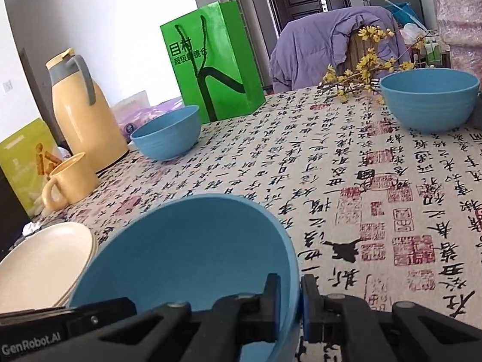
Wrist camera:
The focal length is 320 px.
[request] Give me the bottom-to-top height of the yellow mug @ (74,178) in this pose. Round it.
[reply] 8 centimeters.
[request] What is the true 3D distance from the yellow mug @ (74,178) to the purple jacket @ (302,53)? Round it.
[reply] 100 centimeters.
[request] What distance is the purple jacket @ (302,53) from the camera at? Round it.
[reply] 120 centimeters.
